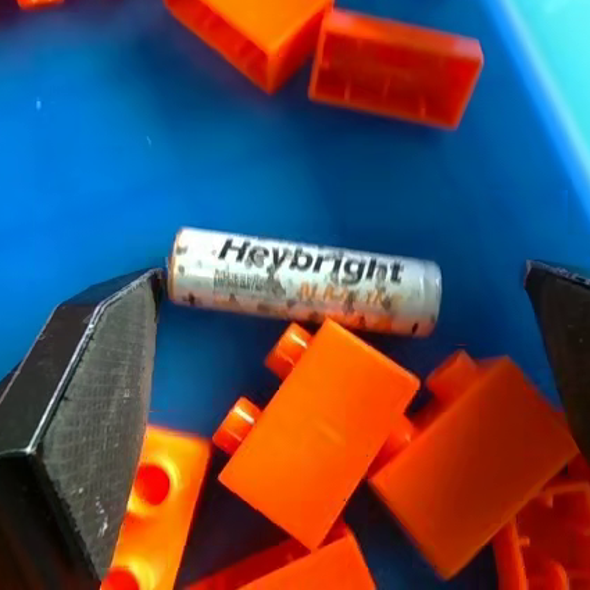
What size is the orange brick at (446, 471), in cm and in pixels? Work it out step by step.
Actual size ≈ 3.2 cm
Edge pixels: (398, 519), (532, 386)
Size in pixels = √((532 − 398)² + (519 − 386)²) = 189 px
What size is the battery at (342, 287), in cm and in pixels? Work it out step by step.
Actual size ≈ 5.0 cm
Edge pixels: (170, 264), (438, 300)
Size in pixels = √((438 − 170)² + (300 − 264)²) = 270 px
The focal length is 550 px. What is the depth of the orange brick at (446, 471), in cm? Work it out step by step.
Distance = focal length × actual size / size in pixels = 550 × 3.2 / 189 = 9.3 cm
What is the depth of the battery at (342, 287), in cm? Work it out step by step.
Distance = focal length × actual size / size in pixels = 550 × 5.0 / 270 = 10.2 cm
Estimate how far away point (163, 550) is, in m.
0.087
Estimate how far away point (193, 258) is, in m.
0.100
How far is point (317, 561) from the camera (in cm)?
8.7
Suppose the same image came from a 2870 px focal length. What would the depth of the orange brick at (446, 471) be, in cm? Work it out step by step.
Distance = focal length × actual size / size in pixels = 2870 × 3.2 / 189 = 48.6 cm
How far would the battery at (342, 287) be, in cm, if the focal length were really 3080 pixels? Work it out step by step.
Distance = focal length × actual size / size in pixels = 3080 × 5.0 / 270 = 57.0 cm
